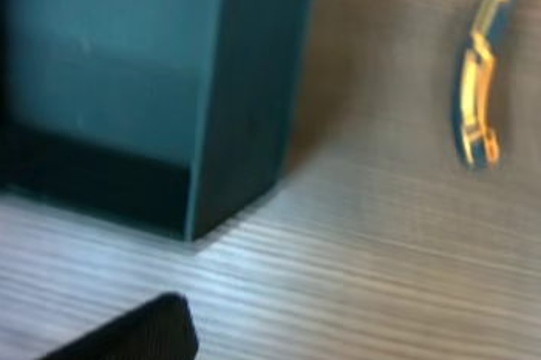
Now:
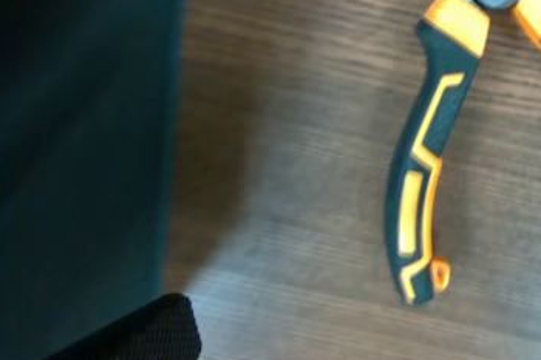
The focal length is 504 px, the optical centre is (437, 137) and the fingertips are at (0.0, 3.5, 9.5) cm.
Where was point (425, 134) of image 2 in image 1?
[482, 28]
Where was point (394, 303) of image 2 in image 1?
[457, 181]
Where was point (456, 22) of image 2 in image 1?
out of view
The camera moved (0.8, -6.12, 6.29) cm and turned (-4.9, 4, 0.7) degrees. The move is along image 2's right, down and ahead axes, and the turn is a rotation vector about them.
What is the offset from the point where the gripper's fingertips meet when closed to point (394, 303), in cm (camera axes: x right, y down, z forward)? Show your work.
In image 1: (457, 181)
Lens distortion: small
Corrected for the turn = (457, 181) rotated by (4.9, -4, -0.7) degrees = (422, 138)
Parallax in y = 138 - 303 = -165 px
Pixels from centre = 138 - 137 = 1 px
Depth = (focal length · move down - pixels from centre · move ahead) / parallax = (504 · (-6.12) - 1 · 6.29) / (-165) = (-3084.48 - 6.29) / (-165) = -3090.77 / (-165) = 18.7 cm
Right of the camera = (x - centre x) · depth / focal length = (394 - 437) · 18.7 / 504 = -1.6 cm
Down from the camera = (y - centre y) · depth / focal length = (303 - 137) · 18.7 / 504 = 6.2 cm
From the fingertips = (right, down, depth) - fingertips = (-1.6, 6.2, 18.7) - (0.0, 3.5, 9.5) = (-1.6, 2.7, 9.2) cm
Would closing now pinch that exact spot? no
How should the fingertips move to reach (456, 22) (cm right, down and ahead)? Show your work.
In image 1: out of view, so can't triangulate
Depth ≈ 14.2 cm
Right of the camera = (x - centre x) · depth / focal length = (456 - 437) · 14.2 / 504 = 0.5 cm
Down from the camera = (y - centre y) · depth / focal length = (22 - 137) · 14.2 / 504 = -3.2 cm
From the fingertips = (right, down, depth) - fingertips = (0.5, -3.2, 14.2) - (0.0, 3.5, 9.5) = (0.5, -6.7, 4.7) cm
Would closing now pinch that exact spot? no
